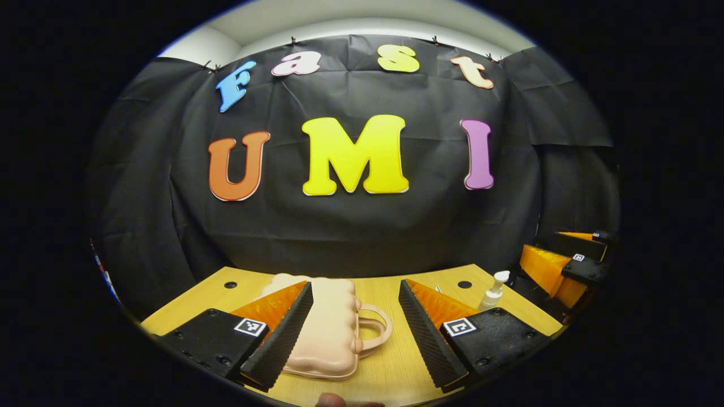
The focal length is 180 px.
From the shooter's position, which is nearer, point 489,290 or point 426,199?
point 489,290

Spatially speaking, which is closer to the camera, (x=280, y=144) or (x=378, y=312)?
(x=378, y=312)

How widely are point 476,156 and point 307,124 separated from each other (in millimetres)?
583

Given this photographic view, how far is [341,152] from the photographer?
49.2 centimetres

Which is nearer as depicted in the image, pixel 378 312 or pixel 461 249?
pixel 378 312

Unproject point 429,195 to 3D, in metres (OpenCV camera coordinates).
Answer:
(0.208, -0.036, 0.522)

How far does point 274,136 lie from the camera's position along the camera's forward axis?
1.568 feet

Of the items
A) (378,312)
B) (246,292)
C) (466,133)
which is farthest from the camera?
(466,133)

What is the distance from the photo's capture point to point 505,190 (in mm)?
529

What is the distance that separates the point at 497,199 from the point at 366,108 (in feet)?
1.961

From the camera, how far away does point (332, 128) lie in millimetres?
486

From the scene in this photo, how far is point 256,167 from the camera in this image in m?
0.481

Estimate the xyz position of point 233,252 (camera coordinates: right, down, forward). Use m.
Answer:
(-0.463, 0.195, 0.507)

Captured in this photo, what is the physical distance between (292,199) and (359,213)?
20.3 centimetres

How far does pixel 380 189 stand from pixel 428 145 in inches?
9.01

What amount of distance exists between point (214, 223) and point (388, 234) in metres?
0.620

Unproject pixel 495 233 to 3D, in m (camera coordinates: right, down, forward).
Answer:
(0.520, 0.124, 0.544)

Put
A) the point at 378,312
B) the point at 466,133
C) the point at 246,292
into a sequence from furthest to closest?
the point at 466,133
the point at 246,292
the point at 378,312

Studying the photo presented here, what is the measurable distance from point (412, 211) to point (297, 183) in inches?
13.86

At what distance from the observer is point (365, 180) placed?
502 millimetres

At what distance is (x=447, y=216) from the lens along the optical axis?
0.532 metres

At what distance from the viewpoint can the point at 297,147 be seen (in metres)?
0.486

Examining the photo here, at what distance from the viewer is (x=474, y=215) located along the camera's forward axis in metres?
0.537
